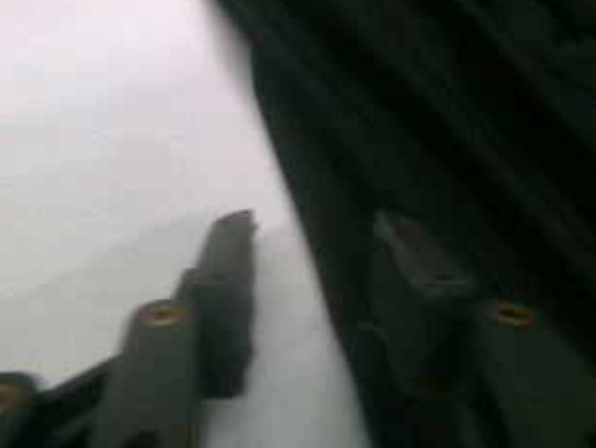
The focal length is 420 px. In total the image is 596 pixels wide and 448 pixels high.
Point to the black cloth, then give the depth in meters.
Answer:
(493, 134), 0.159 meters

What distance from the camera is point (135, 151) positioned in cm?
11.9

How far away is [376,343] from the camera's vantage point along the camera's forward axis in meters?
0.095

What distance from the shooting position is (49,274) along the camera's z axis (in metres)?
0.098

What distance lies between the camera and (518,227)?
5.17 inches

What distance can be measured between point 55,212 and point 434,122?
12.0cm

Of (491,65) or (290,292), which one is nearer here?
(290,292)

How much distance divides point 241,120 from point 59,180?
55 mm

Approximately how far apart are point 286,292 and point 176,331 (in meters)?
0.039

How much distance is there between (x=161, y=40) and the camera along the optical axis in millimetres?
142

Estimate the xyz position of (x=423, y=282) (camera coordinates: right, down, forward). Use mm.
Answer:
(21, 10, 72)

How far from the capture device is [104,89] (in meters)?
0.126

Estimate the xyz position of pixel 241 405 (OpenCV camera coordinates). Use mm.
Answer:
(-13, 42, 97)

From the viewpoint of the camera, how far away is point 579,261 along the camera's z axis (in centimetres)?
12.5

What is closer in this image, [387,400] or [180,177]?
[387,400]

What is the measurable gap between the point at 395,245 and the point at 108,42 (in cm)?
11.6

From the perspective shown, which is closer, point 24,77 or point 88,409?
point 88,409

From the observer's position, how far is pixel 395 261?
8.2cm
